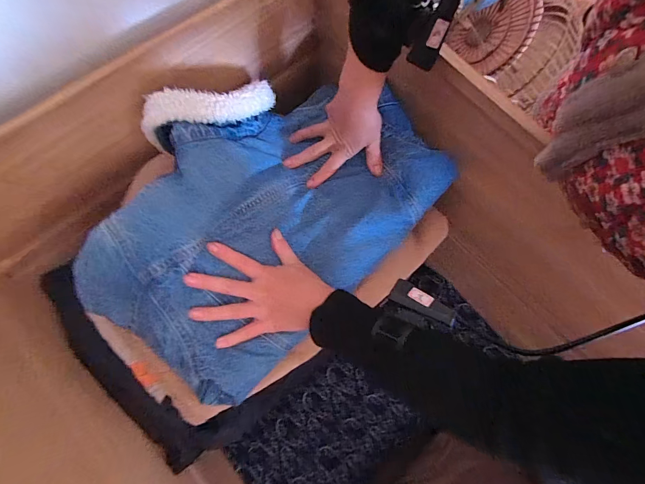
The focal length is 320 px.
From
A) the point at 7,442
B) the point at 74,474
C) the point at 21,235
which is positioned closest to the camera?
the point at 7,442

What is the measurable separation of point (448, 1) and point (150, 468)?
0.69 metres

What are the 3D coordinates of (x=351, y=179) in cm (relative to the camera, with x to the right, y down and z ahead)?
(4.4, -9.5, 48.7)

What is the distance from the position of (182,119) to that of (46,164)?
0.615 feet

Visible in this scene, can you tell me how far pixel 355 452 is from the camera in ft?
2.35

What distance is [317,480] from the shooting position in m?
0.68

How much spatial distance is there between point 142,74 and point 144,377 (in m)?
0.41

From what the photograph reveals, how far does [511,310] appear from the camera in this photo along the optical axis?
0.64m

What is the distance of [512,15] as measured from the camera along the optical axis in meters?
0.66

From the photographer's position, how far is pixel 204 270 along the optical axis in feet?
1.31

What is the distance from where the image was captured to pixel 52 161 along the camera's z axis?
15.64 inches

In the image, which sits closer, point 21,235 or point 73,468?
point 73,468

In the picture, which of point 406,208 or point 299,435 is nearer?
point 406,208

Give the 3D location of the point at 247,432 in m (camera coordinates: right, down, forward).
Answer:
(-0.163, 0.413, 0.687)

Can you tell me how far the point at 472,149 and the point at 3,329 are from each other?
2.236 feet

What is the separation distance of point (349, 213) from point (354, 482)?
606mm

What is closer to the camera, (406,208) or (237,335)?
(237,335)

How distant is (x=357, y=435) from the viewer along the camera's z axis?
73.3 centimetres

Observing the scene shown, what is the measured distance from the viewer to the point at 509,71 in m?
0.68

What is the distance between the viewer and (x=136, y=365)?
46.2cm

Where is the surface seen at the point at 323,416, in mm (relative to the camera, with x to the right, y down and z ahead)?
(3, 407, 741)

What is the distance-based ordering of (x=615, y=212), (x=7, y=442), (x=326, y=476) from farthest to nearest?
(x=326, y=476) > (x=7, y=442) > (x=615, y=212)

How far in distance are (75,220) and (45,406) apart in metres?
0.26
